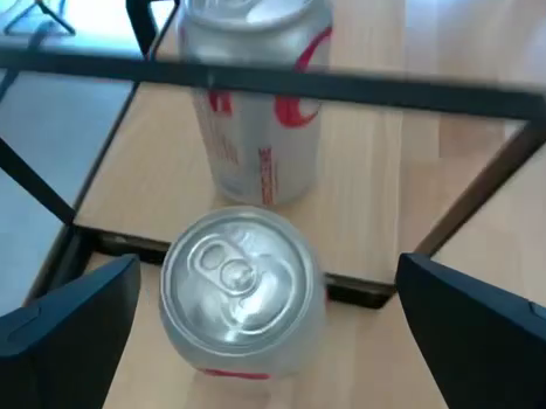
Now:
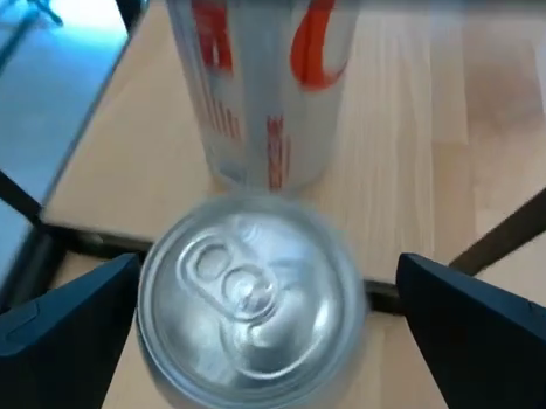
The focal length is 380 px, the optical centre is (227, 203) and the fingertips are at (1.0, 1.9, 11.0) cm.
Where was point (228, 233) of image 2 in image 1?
[224, 236]
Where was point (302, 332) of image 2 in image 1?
[275, 303]
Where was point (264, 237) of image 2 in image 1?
[250, 240]
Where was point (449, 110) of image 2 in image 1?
[423, 134]
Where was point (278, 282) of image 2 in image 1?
[259, 270]
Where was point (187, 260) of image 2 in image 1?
[195, 255]
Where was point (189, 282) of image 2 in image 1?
[197, 271]
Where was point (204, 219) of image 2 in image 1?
[206, 226]
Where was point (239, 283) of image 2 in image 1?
[231, 271]
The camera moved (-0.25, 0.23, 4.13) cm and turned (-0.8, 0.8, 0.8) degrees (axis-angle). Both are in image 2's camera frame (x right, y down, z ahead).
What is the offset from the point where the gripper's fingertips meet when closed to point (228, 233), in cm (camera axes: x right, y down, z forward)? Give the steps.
Match in image 1: (224, 236)
Lens distortion: small
With the camera's turn undone = (224, 236) rotated by (0.8, -0.8, -0.8) degrees = (219, 231)
Shift in x = 219 − 228 = -9 px, too small to triangulate
Estimated depth ≈ 9.9 cm
Right of the camera = (x − centre x) × depth ÷ focal length = (228 − 227) × 9.9 ÷ 380 = 0.0 cm
Down from the camera = (y − centre y) × depth ÷ focal length = (233 − 203) × 9.9 ÷ 380 = 0.8 cm
Offset = (right, down, depth) − fingertips = (0.0, 0.8, 9.9) − (1.0, 1.9, 11.0) = (-1.0, -1.1, -1.1) cm
Between the fingers? maybe
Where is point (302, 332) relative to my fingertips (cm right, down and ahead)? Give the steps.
Match in image 1: (275, 303)
Lens distortion: small
With the camera's turn undone = (275, 303) rotated by (0.8, -0.8, -0.8) degrees = (271, 297)
Shift in y = 297 − 332 = -35 px
Pixels from centre = 297 − 203 = 94 px
Depth = (focal length × move down − pixels from centre × move ahead) ÷ shift = (380 × 0.23 − 94 × 4.13) ÷ (-35) = (87.4 − 388.22) ÷ (-35) = -300.82 ÷ (-35) = 8.6 cm
Right of the camera = (x − centre x) × depth ÷ focal length = (302 − 227) × 8.6 ÷ 380 = 1.7 cm
Down from the camera = (y − centre y) × depth ÷ focal length = (332 − 203) × 8.6 ÷ 380 = 2.9 cm
Offset = (right, down, depth) − fingertips = (1.7, 2.9, 8.6) − (1.0, 1.9, 11.0) = (0.7, 1.0, -2.4) cm
Between the fingers? maybe
